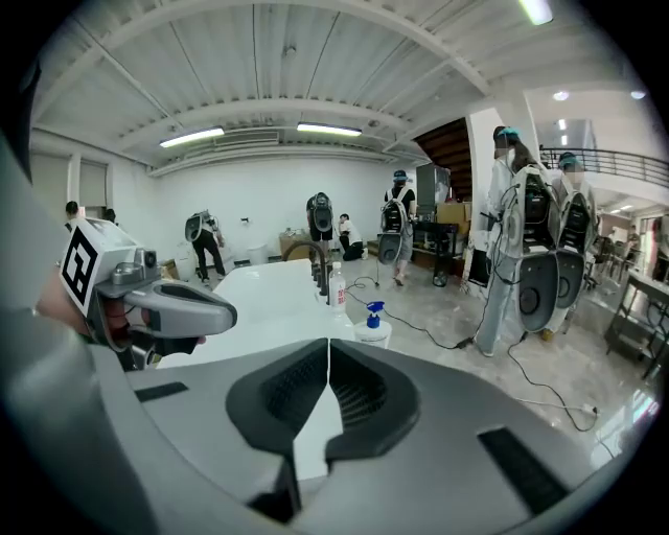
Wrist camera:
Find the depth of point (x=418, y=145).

Around 2.954 m.

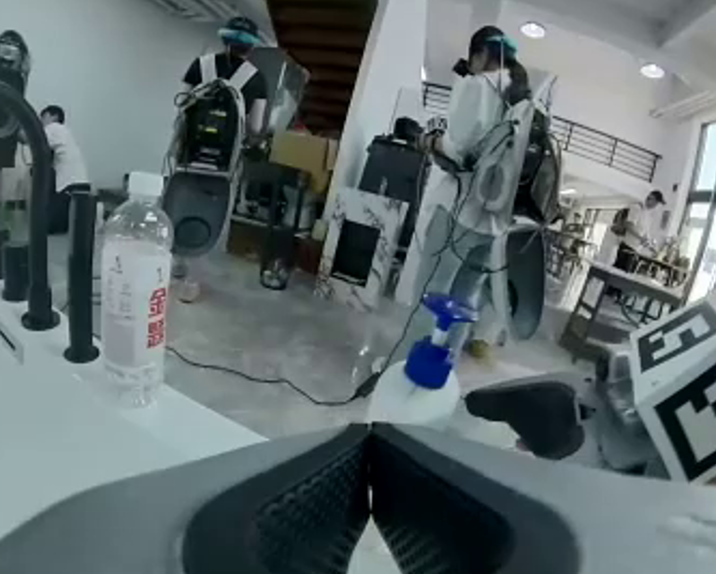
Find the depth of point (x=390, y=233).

Around 2.193 m.

